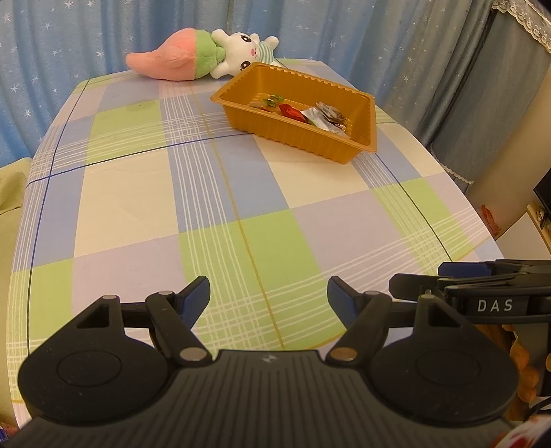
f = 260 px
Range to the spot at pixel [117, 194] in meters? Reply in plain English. The spot at pixel [117, 194] appears at a camera distance of 0.325 meters.
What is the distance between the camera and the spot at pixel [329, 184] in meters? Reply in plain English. The camera is separated from the spot at pixel [329, 184] by 0.392 meters.
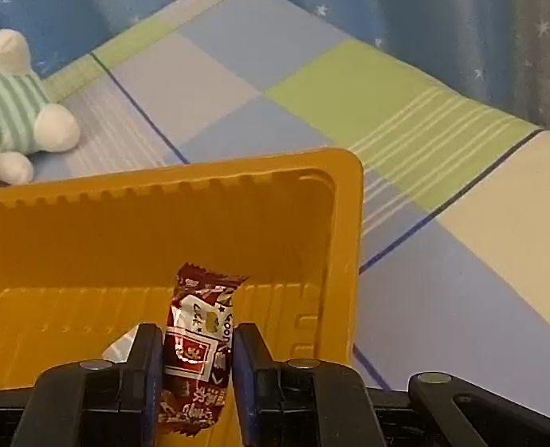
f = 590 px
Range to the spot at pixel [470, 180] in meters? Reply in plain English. The spot at pixel [470, 180] appears at a camera distance of 0.318 meters.
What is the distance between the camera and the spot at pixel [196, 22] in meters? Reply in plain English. The camera is separated from the spot at pixel [196, 22] by 0.542 meters.
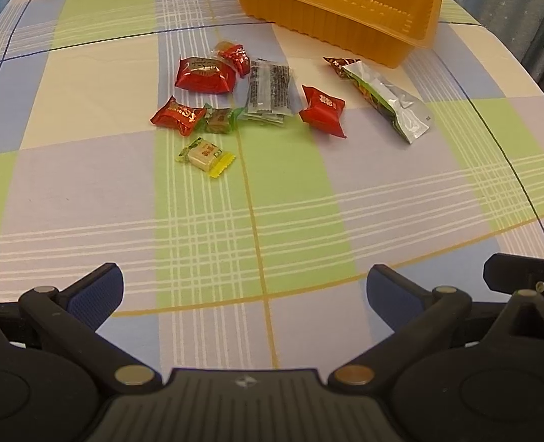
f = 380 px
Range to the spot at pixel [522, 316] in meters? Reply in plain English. The spot at pixel [522, 316] appears at a camera distance of 0.078 meters.
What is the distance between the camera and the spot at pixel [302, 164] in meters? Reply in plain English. The camera is separated from the spot at pixel [302, 164] by 0.336 meters.
